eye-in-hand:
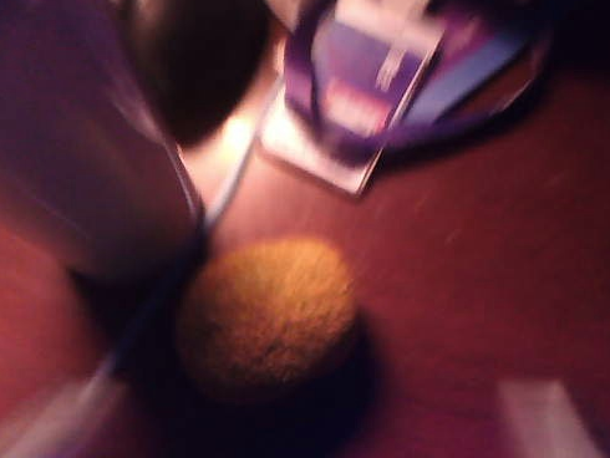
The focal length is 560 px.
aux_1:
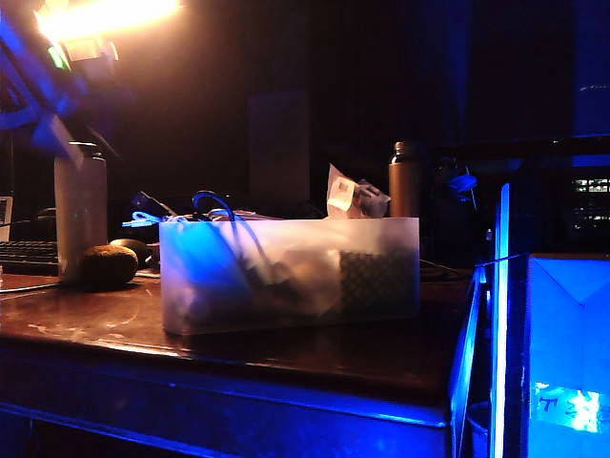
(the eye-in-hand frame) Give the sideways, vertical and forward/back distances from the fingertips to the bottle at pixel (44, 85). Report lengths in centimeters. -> Along the gripper's own axes, the bottle at pixel (44, 85) is offset from the fingertips by 6.7 cm to the left, 3.0 cm up and 6.0 cm forward.
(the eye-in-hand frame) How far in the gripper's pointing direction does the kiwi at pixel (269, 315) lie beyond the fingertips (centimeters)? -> The gripper's remaining advance to be level with the kiwi at pixel (269, 315) is 8.7 cm.
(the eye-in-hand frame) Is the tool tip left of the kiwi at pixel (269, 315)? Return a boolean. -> false
